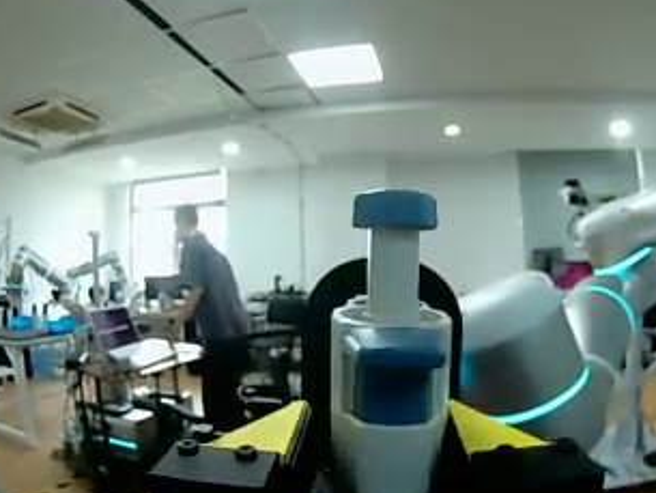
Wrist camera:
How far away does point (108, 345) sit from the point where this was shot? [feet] 6.7 ft.
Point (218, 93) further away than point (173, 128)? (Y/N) N
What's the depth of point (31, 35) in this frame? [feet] 7.2 ft.
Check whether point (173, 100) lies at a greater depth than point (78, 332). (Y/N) Y
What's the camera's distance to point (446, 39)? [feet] Approximately 9.0 ft.
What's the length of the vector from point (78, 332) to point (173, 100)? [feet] Around 6.8 ft.
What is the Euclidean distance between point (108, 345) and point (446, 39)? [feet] Estimated: 8.9 ft.
